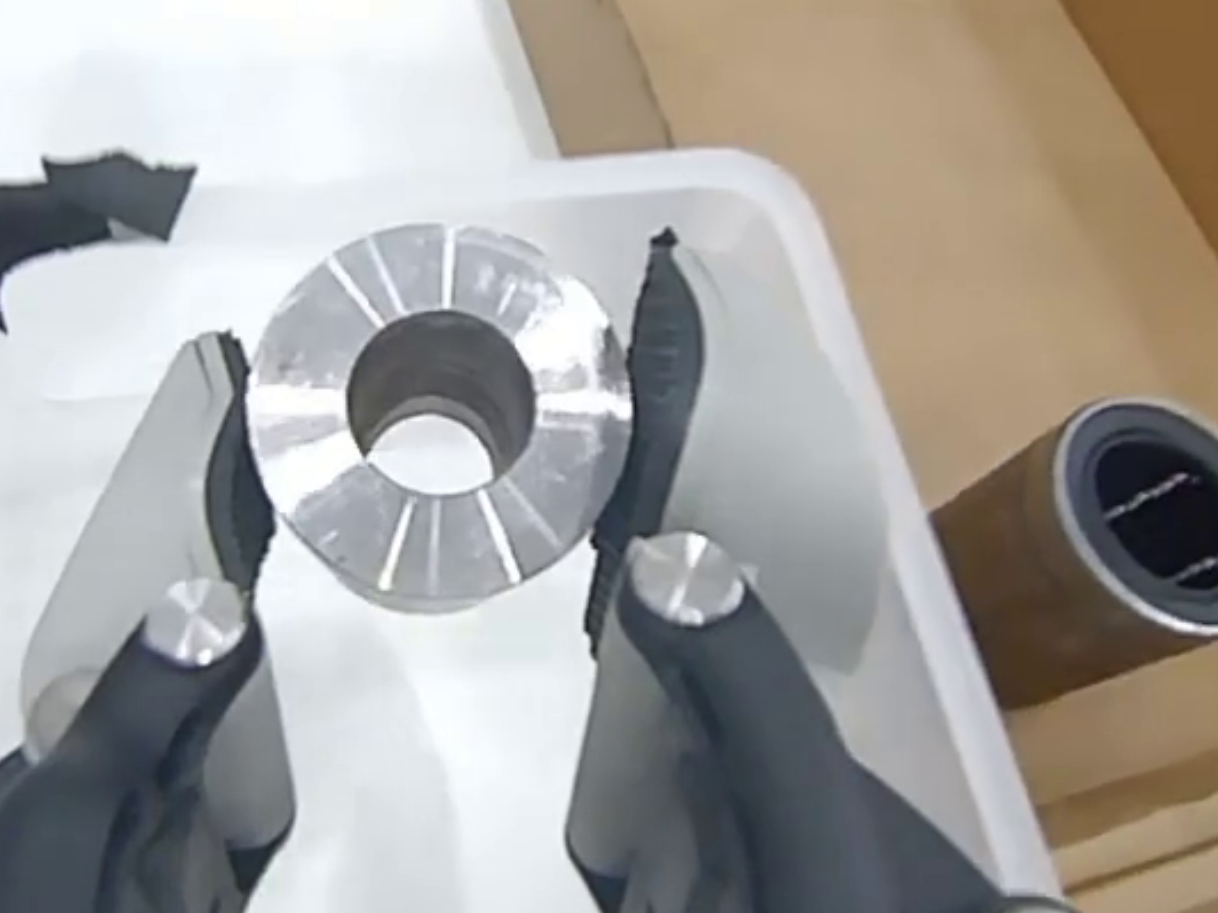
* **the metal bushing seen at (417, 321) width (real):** 3.9 cm
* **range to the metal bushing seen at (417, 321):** 11.7 cm
